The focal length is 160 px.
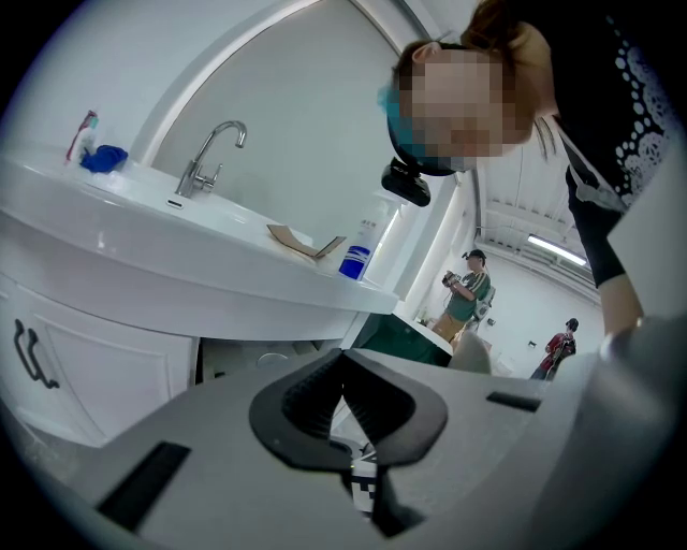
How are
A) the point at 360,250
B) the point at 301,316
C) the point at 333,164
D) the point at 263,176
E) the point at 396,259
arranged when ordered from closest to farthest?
the point at 301,316 < the point at 360,250 < the point at 263,176 < the point at 333,164 < the point at 396,259

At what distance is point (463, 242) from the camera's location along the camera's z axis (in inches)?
104.46

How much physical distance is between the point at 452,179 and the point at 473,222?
54.85 inches

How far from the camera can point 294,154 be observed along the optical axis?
2.289 ft

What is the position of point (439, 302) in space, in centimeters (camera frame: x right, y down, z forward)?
(179.4, 57.5, 272.6)

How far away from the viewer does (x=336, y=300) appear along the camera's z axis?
24.4cm

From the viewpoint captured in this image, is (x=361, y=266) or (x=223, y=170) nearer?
(x=361, y=266)

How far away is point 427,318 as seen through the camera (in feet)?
9.061

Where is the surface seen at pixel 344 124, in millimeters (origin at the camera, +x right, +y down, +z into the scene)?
(6, -874, 761)

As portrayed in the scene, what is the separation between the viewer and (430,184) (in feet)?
4.179

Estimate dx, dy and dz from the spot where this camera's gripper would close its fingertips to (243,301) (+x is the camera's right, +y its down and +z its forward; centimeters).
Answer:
(-13.5, -1.6, 7.5)

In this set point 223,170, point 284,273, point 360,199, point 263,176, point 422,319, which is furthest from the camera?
point 422,319

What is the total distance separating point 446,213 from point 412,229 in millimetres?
1316

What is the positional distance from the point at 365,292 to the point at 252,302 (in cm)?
17.7

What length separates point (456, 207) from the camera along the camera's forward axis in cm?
204.5

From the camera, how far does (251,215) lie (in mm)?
529

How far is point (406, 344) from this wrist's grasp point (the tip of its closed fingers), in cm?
83.2

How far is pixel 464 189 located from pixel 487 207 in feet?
2.836

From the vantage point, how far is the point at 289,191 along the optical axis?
77.1 cm

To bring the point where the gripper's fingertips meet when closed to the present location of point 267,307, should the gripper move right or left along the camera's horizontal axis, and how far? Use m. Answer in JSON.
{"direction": "left", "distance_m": 0.113}

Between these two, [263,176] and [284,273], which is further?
[263,176]

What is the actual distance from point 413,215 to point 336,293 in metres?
1.365

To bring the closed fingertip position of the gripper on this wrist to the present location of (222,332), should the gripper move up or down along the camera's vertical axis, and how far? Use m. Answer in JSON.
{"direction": "down", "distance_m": 0.030}

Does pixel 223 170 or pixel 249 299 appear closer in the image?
pixel 249 299

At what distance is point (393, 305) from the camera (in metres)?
0.367

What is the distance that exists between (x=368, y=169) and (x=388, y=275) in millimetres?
849

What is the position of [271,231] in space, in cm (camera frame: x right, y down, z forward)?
(-24.1, -13.4, 50.8)
